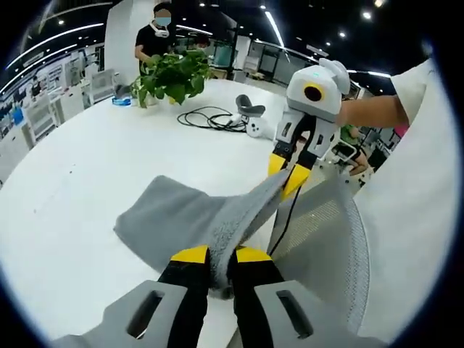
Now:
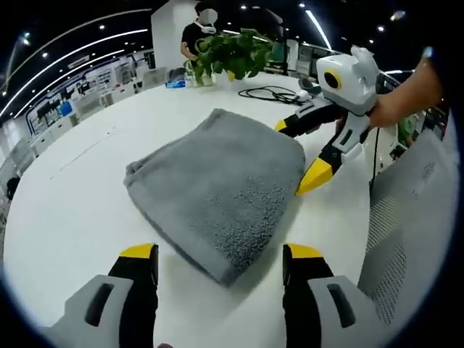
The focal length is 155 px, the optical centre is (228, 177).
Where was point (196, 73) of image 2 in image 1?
[140, 97]
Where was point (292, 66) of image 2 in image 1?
[240, 64]
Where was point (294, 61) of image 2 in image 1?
[243, 58]
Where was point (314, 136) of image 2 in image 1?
[236, 171]
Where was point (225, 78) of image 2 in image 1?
[167, 101]
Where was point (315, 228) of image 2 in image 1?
hidden
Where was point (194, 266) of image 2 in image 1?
hidden
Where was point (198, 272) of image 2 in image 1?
hidden
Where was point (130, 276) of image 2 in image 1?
on the gripper
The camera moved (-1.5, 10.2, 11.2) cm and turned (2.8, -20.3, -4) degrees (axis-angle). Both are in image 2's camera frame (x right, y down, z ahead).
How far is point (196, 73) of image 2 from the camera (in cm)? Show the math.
Same point in image 1: (140, 97)
Lens distortion: too large to triangulate
Estimated depth ≈ 53.9 cm
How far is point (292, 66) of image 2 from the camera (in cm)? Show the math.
Same point in image 1: (240, 64)
Lens distortion: too large to triangulate
Estimated depth ≈ 454.8 cm
